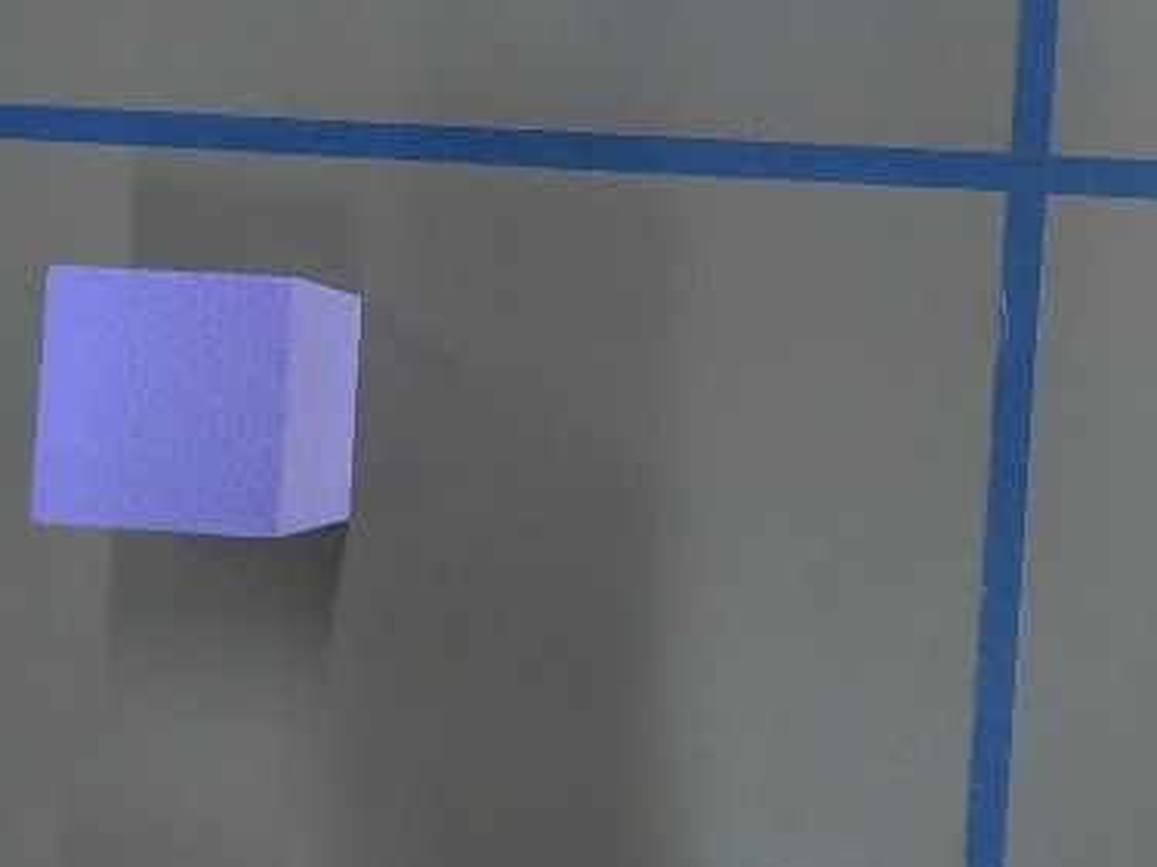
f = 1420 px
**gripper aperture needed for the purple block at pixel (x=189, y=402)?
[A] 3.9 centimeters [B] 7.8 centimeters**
[B]

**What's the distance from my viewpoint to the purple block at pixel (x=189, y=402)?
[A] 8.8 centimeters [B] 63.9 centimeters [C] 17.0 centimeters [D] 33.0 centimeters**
[D]

